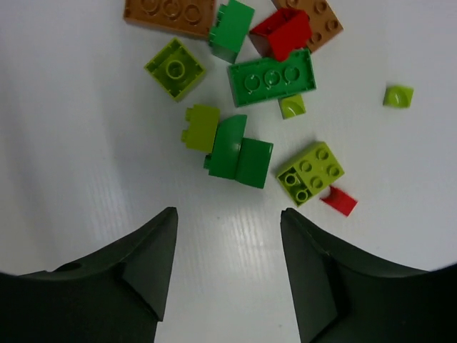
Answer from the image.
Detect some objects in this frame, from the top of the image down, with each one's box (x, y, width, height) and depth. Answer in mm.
brown toy brick: [124, 0, 90, 39]; 211 mm
brown toy brick: [273, 0, 70, 52]; 217 mm
lime green toy brick: [209, 0, 45, 64]; 191 mm
red toy brick: [250, 9, 62, 52]; 191 mm
lime green toy brick: [144, 38, 62, 63]; 207 mm
lime green toy brick: [228, 49, 88, 57]; 216 mm
lime green toy brick: [383, 85, 31, 24]; 229 mm
lime green toy brick: [279, 94, 27, 25]; 222 mm
lime green toy brick: [181, 104, 39, 50]; 198 mm
lime green toy brick: [204, 115, 43, 64]; 201 mm
lime green toy brick: [235, 138, 38, 51]; 192 mm
lime green toy brick: [276, 141, 68, 66]; 221 mm
red toy brick: [321, 186, 37, 31]; 231 mm

